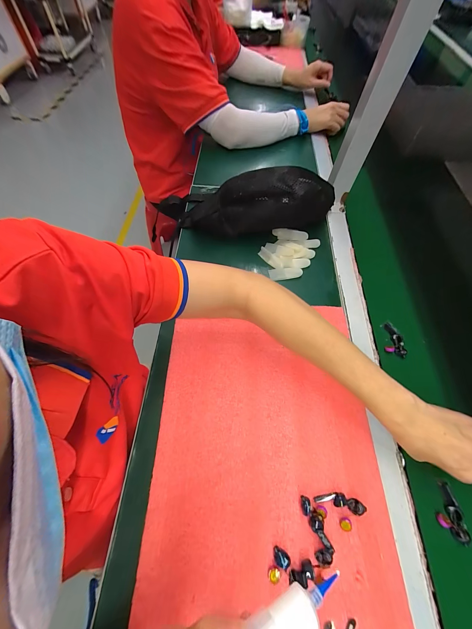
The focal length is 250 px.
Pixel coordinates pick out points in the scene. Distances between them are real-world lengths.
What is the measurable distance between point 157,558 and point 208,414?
145 millimetres

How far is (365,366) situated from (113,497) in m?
0.320

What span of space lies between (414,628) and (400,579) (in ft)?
0.107

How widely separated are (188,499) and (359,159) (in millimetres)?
597

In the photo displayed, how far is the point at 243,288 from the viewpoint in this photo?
270 mm

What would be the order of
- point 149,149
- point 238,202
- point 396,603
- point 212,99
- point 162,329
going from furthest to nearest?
point 149,149 → point 212,99 → point 238,202 → point 162,329 → point 396,603

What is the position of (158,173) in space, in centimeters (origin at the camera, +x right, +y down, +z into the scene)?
(-27.2, -49.4, 86.0)

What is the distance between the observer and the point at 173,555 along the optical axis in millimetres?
253

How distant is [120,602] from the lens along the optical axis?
23.9 cm

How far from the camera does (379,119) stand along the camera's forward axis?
38.9 centimetres

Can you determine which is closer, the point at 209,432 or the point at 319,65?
the point at 209,432

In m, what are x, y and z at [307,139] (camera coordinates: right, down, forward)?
(0.193, -0.475, 0.668)

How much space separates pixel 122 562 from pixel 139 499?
0.053 m

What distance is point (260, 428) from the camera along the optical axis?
314 millimetres

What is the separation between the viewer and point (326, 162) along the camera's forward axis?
0.637 m

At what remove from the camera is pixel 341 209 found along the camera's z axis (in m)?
0.526

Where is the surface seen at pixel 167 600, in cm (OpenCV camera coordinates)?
(-6.6, 27.6, 23.8)

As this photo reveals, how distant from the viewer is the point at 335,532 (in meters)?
0.263

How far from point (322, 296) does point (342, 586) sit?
0.349 meters

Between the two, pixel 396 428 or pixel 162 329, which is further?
pixel 162 329

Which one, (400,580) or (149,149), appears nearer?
(400,580)

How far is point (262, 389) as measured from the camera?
33.7 centimetres

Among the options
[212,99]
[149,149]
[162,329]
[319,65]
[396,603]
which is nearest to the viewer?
[396,603]
